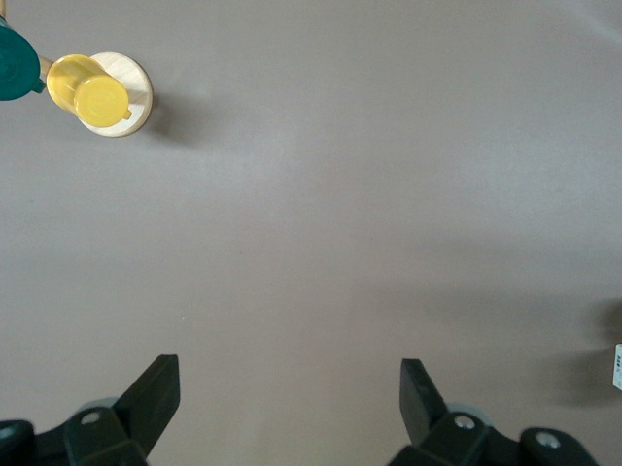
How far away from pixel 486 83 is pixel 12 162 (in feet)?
2.577

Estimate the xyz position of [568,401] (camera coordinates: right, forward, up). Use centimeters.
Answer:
(42.3, 62.1, -27.4)

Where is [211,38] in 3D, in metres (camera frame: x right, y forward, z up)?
(-0.162, 0.589, 0.313)

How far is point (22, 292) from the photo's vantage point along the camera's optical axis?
66.1 centimetres

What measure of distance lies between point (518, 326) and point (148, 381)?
0.630m

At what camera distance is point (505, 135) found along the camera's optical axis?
577 mm

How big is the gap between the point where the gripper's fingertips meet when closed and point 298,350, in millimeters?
495

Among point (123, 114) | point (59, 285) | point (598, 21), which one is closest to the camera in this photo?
point (123, 114)

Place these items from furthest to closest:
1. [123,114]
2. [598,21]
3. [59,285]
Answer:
1. [59,285]
2. [598,21]
3. [123,114]

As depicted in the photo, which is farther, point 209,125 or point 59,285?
point 59,285

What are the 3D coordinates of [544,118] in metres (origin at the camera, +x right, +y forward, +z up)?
(0.353, 0.571, 0.181)

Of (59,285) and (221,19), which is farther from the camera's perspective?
(59,285)

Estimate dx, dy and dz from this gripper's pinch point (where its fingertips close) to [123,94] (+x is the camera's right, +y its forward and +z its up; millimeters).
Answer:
(-228, 304, 241)

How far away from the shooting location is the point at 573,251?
59.2 centimetres

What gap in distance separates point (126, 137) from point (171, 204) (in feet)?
0.431

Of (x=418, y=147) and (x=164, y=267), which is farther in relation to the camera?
(x=164, y=267)

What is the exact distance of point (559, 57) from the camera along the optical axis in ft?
1.833

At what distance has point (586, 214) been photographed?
58.4 cm

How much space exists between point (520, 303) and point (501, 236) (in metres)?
0.116

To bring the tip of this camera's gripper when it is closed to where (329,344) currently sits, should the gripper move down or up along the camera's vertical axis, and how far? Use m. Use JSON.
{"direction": "down", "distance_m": 0.119}

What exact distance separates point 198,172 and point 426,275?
0.408 meters

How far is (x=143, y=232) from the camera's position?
635 mm

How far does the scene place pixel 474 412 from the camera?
24.95 inches

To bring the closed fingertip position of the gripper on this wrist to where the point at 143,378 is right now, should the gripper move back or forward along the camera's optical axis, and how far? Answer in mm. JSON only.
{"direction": "back", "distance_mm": 34}

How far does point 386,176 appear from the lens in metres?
0.597

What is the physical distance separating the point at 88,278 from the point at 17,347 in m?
0.194

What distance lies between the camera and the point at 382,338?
2.065 feet
